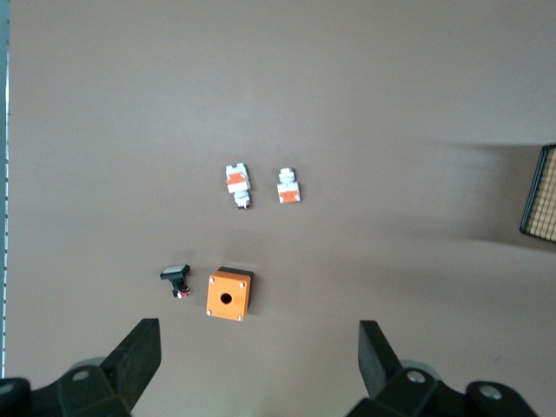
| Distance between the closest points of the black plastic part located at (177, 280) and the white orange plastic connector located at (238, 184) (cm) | 16.8 centimetres |
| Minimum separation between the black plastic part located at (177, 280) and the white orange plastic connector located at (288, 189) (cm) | 23.5 centimetres |
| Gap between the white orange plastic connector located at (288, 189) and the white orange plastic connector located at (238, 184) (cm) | 5.5 centimetres |
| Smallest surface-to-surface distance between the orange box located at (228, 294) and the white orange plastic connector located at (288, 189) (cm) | 15.3 centimetres |
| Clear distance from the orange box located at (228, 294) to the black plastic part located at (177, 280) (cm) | 6.5 centimetres |
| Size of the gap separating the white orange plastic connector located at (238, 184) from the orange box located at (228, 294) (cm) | 12.0 centimetres |
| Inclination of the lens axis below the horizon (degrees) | 80° |
